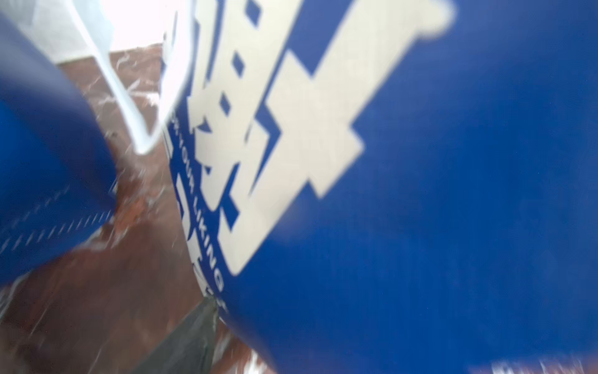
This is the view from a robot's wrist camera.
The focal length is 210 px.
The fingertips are 8.6 centimetres off the table.
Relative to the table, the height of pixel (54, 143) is 7.8 centimetres.
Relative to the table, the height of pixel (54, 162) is 7.2 centimetres.
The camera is 19.1 centimetres above the table.
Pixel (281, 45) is 16.4 centimetres above the table.
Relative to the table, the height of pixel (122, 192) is 0.0 centimetres.
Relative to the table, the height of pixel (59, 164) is 6.9 centimetres.
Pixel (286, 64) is 16.2 centimetres above the table.
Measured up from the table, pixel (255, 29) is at 16.3 centimetres.
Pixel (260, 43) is 16.1 centimetres above the table.
